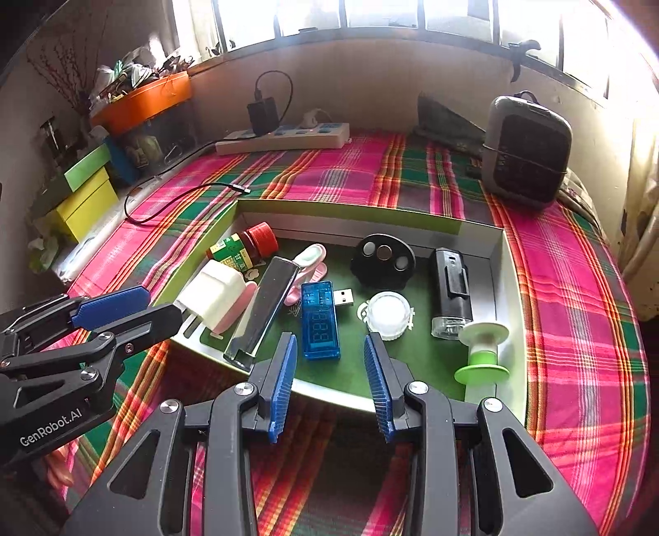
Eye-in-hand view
which way does the green suction cup need to move to get to the blue USB meter? left or right?
Left
Please say whether the blue USB meter is too wide for gripper fingers that open to 1 cm. Yes or no?
Yes
What displacement of the white round cap near (387,311), in camera-frame left/right, up/down and forward/back, would make it coincide with the green suction cup near (481,337)? In cm, please.
5.3 cm right, 1.4 cm down, 2.7 cm back
